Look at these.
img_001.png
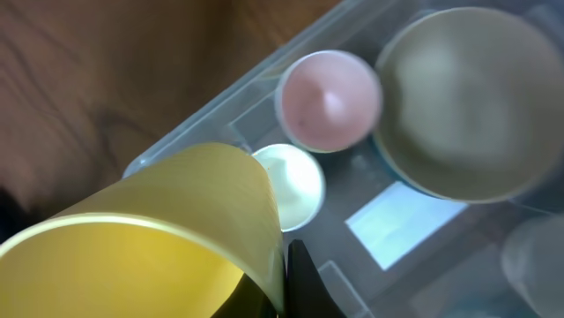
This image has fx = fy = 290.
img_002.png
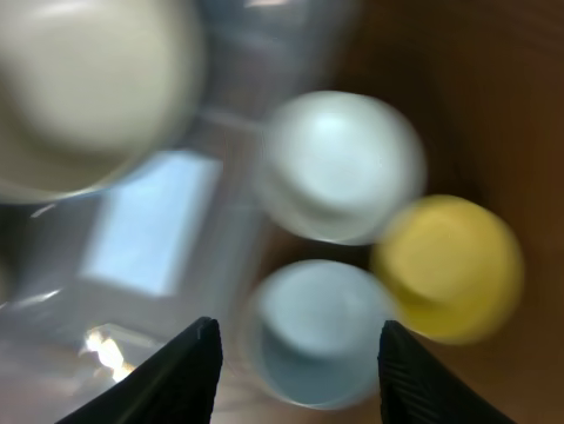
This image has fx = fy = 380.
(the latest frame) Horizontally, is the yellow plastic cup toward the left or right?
Right
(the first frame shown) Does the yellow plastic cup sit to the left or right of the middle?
Left
